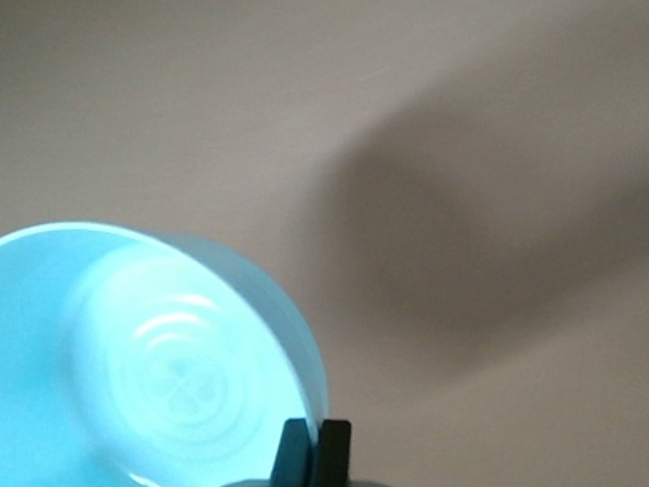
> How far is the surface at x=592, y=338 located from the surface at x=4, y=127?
31.5 cm
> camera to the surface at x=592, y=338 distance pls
26.7 cm
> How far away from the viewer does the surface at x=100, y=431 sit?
20.5 cm
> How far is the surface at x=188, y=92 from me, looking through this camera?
29.9 cm
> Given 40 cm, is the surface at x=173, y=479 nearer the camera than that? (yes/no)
yes
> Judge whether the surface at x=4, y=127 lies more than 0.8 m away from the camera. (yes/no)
no
